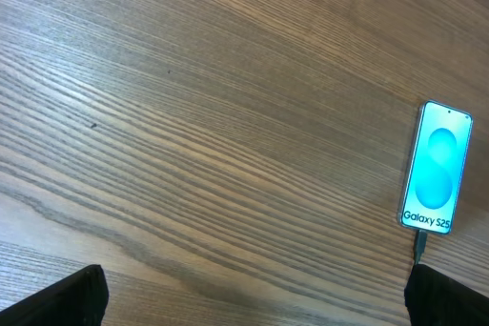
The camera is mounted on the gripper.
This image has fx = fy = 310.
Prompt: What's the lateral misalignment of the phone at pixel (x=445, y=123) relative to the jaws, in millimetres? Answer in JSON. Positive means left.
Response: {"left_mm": -215}

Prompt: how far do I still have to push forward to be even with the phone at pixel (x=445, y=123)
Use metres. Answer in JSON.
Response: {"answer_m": 0.273}

